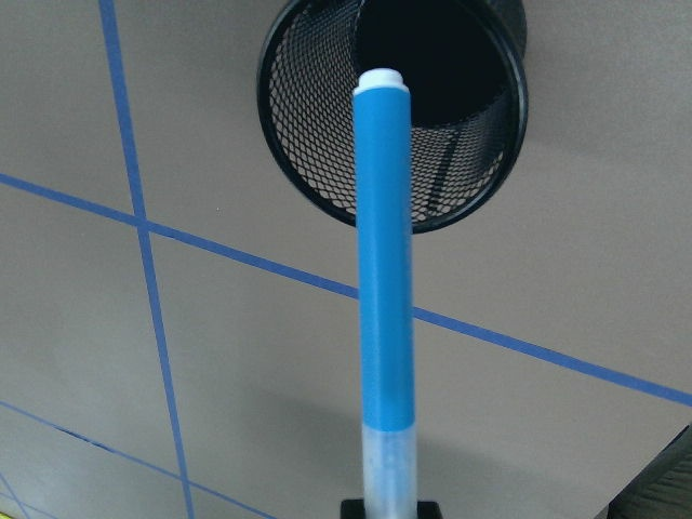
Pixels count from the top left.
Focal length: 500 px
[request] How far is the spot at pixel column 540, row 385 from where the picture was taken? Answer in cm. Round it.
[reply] 35 cm.
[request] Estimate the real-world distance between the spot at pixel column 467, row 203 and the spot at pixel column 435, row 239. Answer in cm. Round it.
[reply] 13 cm.
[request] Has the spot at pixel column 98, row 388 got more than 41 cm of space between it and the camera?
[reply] Yes.
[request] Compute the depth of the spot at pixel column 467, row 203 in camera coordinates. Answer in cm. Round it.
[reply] 18 cm.
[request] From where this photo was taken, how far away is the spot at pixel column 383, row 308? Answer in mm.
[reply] 125 mm.
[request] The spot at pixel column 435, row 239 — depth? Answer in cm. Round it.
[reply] 31 cm.
